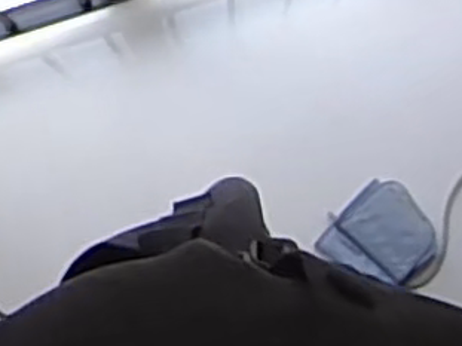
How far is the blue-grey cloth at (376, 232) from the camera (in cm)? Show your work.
Endpoints: (327, 260), (403, 185)
True span ~ 16.6 cm
Span in the image = sqrt((403 - 327)**2 + (260 - 185)**2) = 107 px
Focal length ~ 900 px
Depth = focal length * true span / span in the image = 900 * 16.6 / 107 = 139.6 cm
